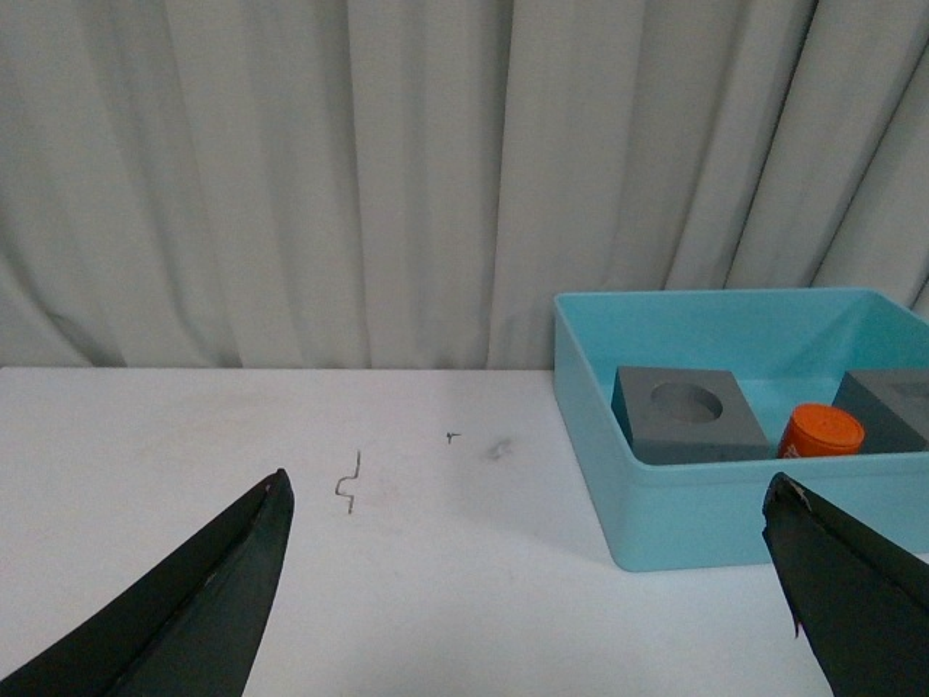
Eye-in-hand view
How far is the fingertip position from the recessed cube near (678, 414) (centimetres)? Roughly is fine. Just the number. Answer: 35
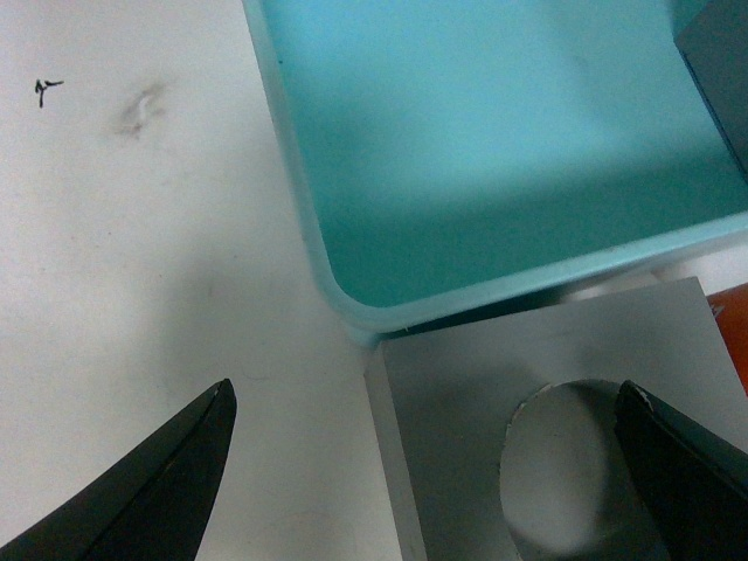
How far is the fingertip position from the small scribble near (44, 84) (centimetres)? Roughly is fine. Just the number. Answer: 23
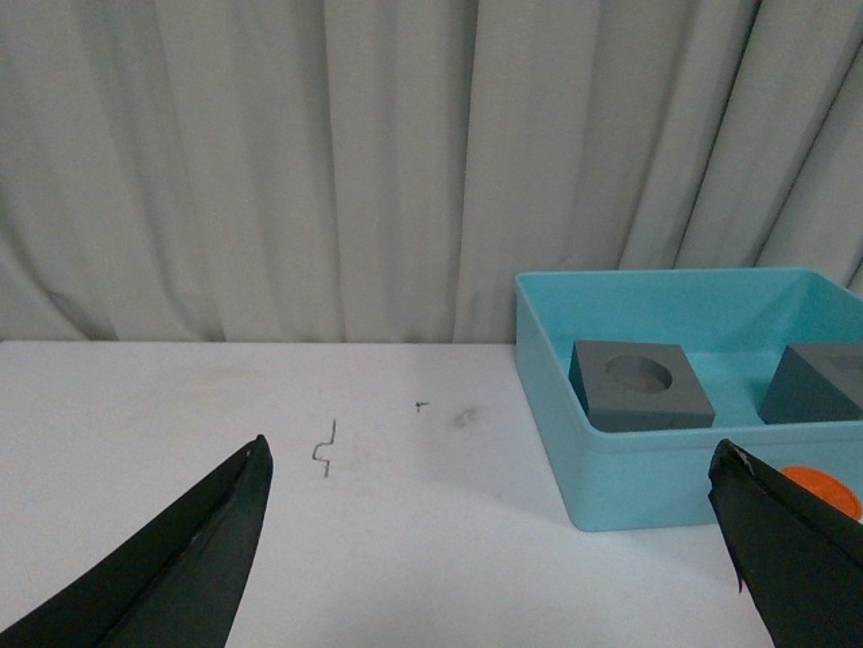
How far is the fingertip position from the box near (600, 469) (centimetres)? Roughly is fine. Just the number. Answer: 28
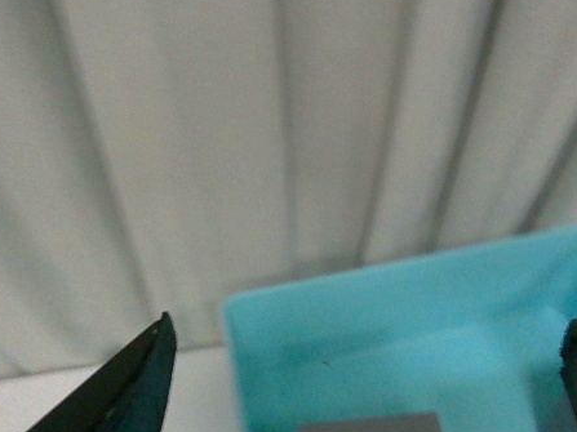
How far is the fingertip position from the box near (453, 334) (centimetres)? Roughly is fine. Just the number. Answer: 39
